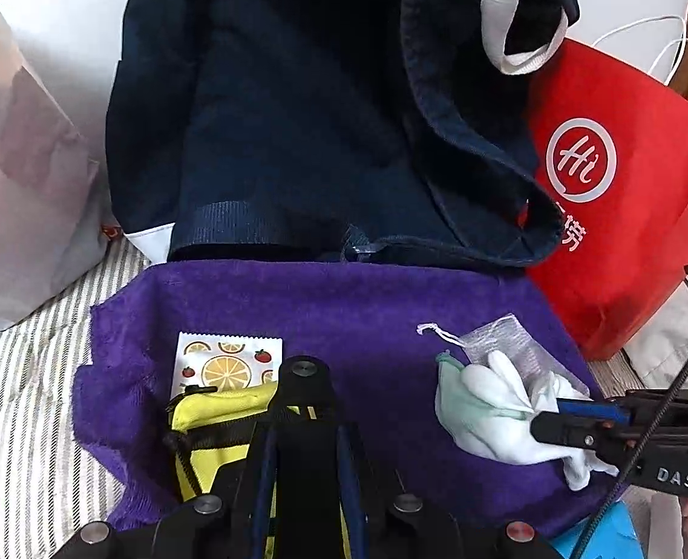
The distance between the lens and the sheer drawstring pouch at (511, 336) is 11.5 in.
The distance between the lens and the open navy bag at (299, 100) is 10.4 in.
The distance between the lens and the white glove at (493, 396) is 7.9 in.
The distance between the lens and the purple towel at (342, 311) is 10.3 in.
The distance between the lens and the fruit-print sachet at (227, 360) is 8.2 in.
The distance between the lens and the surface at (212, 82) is 9.5 in.
